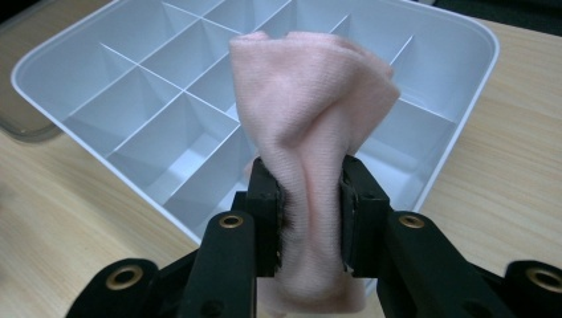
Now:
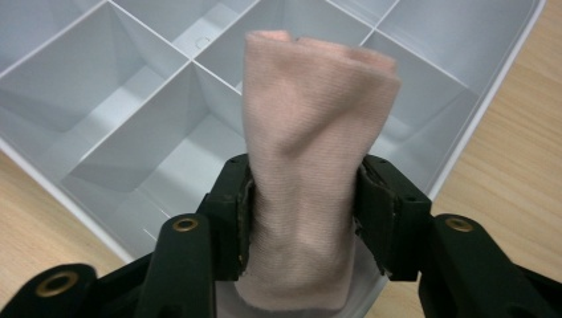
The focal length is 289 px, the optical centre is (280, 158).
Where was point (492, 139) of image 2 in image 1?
[498, 172]
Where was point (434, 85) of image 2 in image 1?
[427, 129]
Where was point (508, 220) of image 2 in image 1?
[522, 243]
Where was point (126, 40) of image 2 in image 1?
[194, 115]
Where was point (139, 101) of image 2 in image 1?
[203, 158]
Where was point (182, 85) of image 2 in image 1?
[234, 143]
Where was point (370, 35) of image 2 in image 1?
hidden
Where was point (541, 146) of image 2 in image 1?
[548, 175]
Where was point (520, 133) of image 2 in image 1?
[525, 165]
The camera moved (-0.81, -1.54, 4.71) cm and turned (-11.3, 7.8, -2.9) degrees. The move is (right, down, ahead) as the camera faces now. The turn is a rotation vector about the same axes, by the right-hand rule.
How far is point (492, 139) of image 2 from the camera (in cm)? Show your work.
In image 1: (498, 172)
Lens distortion: small
Corrected for the turn = (498, 172) rotated by (11.3, -7.8, 2.9) degrees = (443, 125)
Parallax in x = 443 − 492 = -49 px
Pixels from centre = 443 − 280 = 163 px
Depth = (focal length × move right − pixels from centre × move ahead) ÷ parallax = (289 × (-0.81) − 163 × 4.71) ÷ (-49) = (-234.09 − 767.73) ÷ (-49) = -1001.82 ÷ (-49) = 20.4 cm
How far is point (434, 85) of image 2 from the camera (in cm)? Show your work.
In image 1: (427, 129)
Lens distortion: small
Corrected for the turn = (427, 129) rotated by (11.3, -7.8, 2.9) degrees = (387, 79)
Parallax in x = 387 − 434 = -47 px
Pixels from centre = 387 − 280 = 107 px
Depth = (focal length × move right − pixels from centre × move ahead) ÷ parallax = (289 × (-0.81) − 107 × 4.71) ÷ (-47) = (-234.09 − 503.97) ÷ (-47) = -738.06 ÷ (-47) = 15.7 cm
